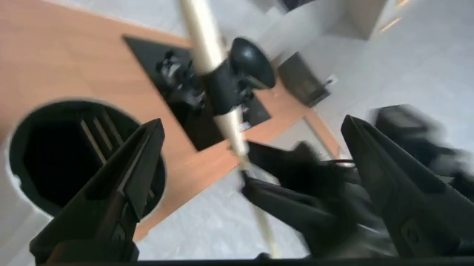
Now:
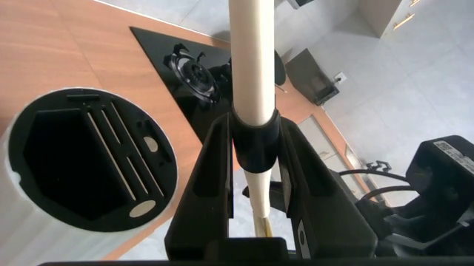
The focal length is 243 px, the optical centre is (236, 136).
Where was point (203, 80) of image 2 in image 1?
[194, 86]
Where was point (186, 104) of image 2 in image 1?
[178, 109]
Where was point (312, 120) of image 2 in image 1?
[305, 122]
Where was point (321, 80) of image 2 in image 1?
[312, 82]
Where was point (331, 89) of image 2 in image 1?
[322, 92]
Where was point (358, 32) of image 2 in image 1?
[347, 35]
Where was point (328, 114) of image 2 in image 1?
[320, 116]
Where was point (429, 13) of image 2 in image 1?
[414, 16]
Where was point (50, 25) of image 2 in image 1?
[44, 36]
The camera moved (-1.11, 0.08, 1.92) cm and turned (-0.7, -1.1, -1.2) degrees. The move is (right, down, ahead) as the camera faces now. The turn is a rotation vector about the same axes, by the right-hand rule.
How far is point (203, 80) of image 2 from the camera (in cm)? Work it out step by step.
Same point in image 1: (194, 86)
Lens distortion: small
Corrected for the turn = (194, 86) rotated by (0.7, 1.1, 1.2) degrees = (200, 82)
Disparity in x = 200 - 203 = -3 px, too small to triangulate
Depth ≈ 69.5 cm
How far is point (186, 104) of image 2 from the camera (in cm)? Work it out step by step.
Same point in image 1: (178, 109)
Lens distortion: small
Corrected for the turn = (178, 109) rotated by (0.7, 1.1, 1.2) degrees = (183, 105)
Disparity in x = 183 - 186 = -3 px, too small to triangulate
Depth ≈ 61.9 cm
